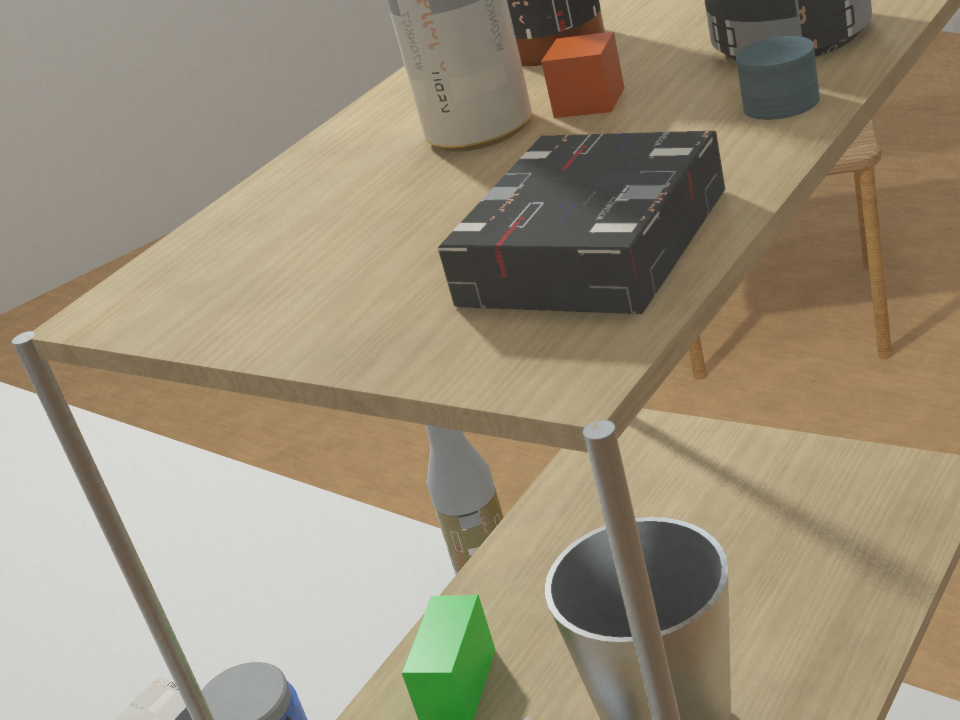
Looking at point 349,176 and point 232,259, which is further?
point 349,176

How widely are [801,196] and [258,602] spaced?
0.993m

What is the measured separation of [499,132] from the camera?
2.081ft

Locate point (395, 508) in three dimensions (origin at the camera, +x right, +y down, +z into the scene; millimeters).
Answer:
(-171, 300, 2781)

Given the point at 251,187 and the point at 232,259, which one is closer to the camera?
the point at 232,259

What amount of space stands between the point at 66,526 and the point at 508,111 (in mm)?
1148

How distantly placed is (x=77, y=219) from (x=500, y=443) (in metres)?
1.860

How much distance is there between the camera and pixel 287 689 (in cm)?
106.7

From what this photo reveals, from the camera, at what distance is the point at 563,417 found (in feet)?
1.425

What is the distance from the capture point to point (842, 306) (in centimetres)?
303.0

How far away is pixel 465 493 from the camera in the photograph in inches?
49.22

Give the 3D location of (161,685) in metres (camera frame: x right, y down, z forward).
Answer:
(-0.283, 0.289, 1.222)

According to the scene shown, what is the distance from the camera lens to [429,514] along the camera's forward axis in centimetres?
273.7

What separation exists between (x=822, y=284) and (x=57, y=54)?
7.434ft

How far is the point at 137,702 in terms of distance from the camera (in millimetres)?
1210

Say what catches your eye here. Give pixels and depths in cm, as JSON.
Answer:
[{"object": "block", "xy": [449, 659], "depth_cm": 74.1}]

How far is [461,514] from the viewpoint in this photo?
1.262 metres

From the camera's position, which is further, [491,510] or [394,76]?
[491,510]
